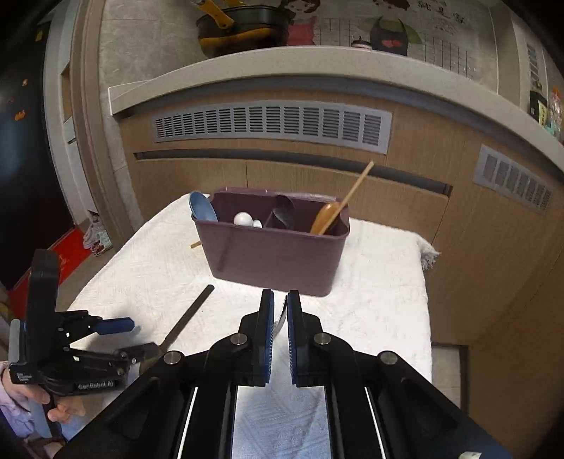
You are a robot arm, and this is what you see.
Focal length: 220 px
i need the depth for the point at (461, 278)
About 16.0 inches
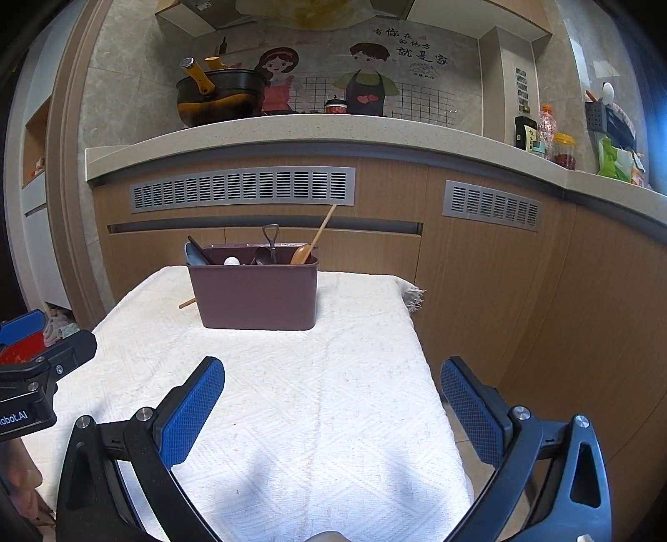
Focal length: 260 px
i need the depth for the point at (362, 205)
About 20.0 inches
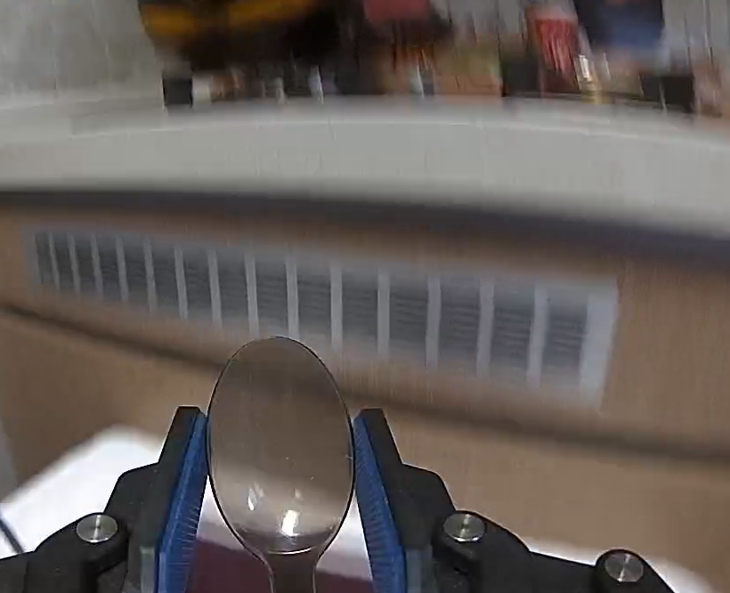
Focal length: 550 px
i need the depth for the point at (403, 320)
About 15.7 inches
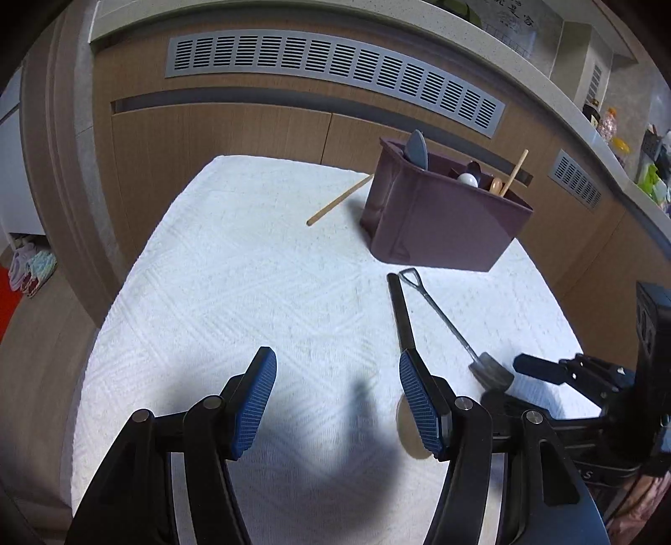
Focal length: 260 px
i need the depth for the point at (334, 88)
About 12.4 inches
